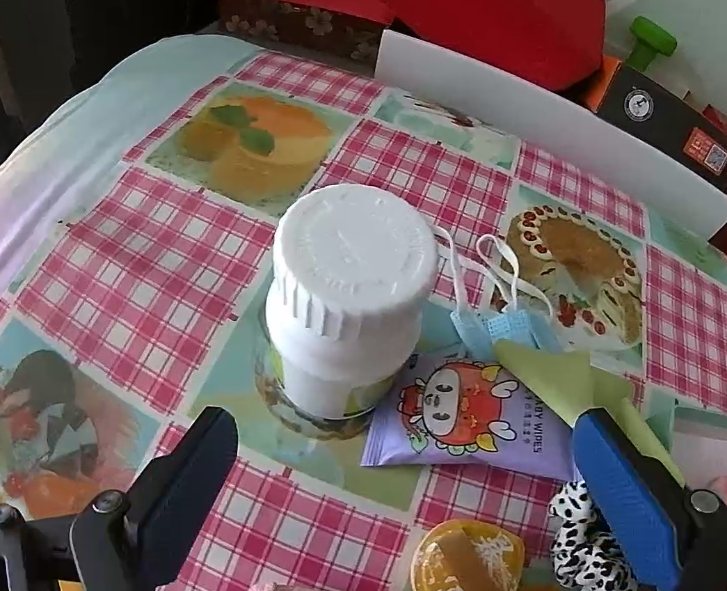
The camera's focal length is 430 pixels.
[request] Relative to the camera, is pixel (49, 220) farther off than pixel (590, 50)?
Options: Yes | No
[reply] No
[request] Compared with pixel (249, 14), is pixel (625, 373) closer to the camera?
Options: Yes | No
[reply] Yes
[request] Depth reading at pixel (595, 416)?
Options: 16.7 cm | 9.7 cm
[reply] 9.7 cm
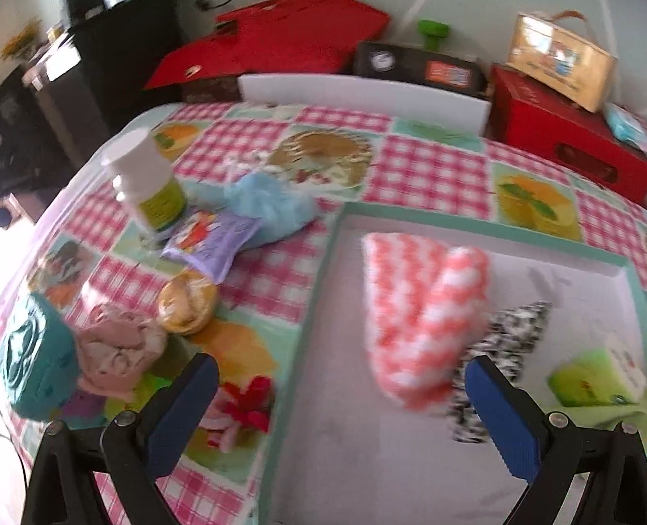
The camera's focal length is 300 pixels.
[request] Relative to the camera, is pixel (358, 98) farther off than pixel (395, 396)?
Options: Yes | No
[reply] Yes
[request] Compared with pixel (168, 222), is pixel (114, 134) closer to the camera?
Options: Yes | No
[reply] No
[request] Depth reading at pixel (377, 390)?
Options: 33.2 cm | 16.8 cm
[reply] 16.8 cm
